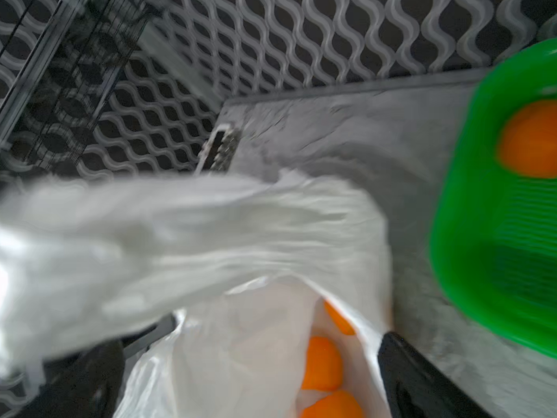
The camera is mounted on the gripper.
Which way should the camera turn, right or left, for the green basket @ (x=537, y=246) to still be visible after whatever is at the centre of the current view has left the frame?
right
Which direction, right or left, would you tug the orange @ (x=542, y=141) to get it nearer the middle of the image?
left
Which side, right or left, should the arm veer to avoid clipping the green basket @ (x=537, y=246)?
left
